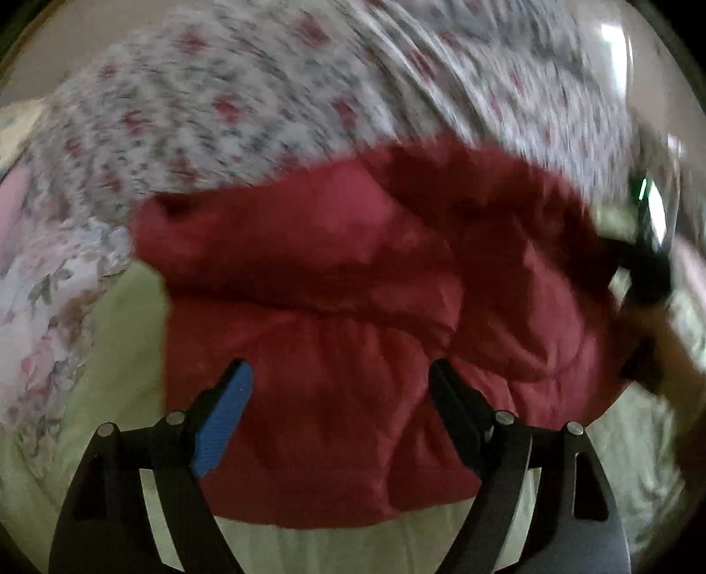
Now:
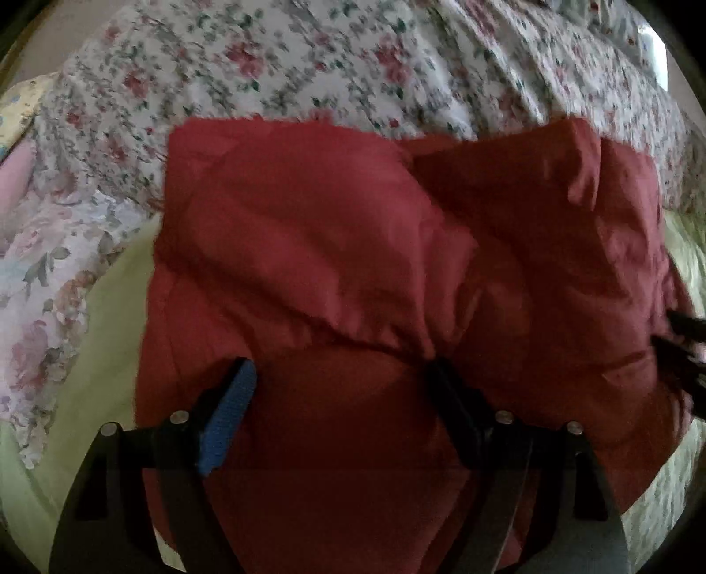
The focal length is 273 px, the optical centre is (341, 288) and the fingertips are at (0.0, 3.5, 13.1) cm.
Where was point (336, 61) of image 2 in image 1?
[301, 112]
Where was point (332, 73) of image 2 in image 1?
[298, 123]
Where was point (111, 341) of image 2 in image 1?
[117, 353]
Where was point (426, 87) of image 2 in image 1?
[374, 130]
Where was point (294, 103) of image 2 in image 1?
[268, 147]
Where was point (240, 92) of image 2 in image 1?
[223, 137]
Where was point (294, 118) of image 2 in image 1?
[267, 159]
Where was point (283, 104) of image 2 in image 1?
[258, 149]
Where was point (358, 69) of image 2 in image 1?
[319, 119]
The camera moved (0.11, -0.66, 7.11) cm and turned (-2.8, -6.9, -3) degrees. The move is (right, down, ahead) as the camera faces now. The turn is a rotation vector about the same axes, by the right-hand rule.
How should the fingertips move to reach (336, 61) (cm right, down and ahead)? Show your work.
In image 1: (301, 112)
Lens distortion: too large to triangulate
Depth ~ 18.9 cm
Right of the camera ~ -0.5 cm
Down from the camera ~ -21.2 cm
From the fingertips = (right, down, depth) - fingertips = (-0.5, -21.2, 18.9) - (0.0, 3.5, 13.1) = (-0.5, -24.7, 5.8) cm
Would closing now pinch that exact spot? no
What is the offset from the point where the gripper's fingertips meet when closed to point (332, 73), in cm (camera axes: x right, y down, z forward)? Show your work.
In image 1: (298, 123)
Lens distortion: too large to triangulate
Depth ~ 19.9 cm
Right of the camera ~ -0.8 cm
Down from the camera ~ -20.3 cm
From the fingertips = (right, down, depth) - fingertips = (-0.8, -20.3, 19.9) - (0.0, 3.5, 13.1) = (-0.8, -23.8, 6.8) cm
Would closing now pinch that exact spot? no
